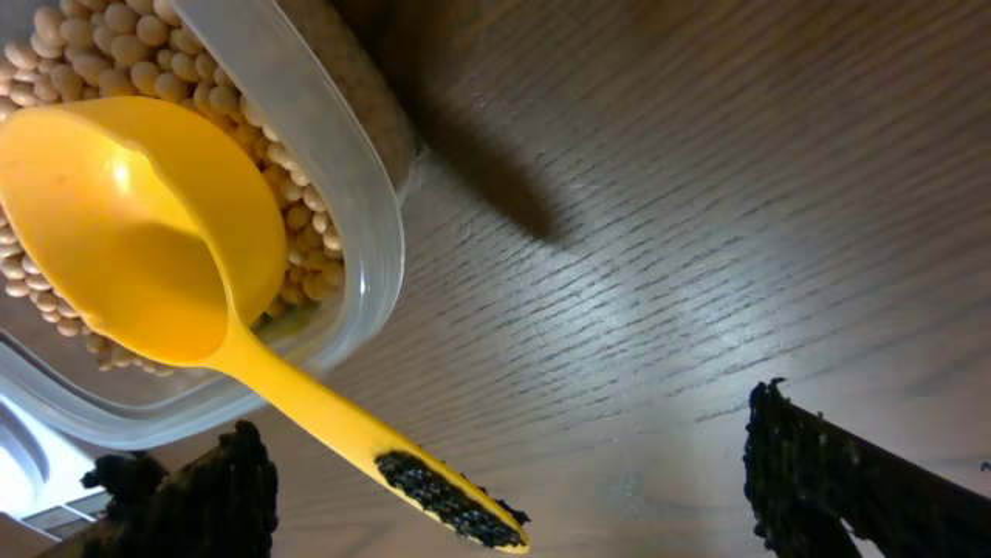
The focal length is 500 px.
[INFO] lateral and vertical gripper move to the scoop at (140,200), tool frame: 9.2cm to the left, then 3.5cm up
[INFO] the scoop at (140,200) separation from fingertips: 11.2cm
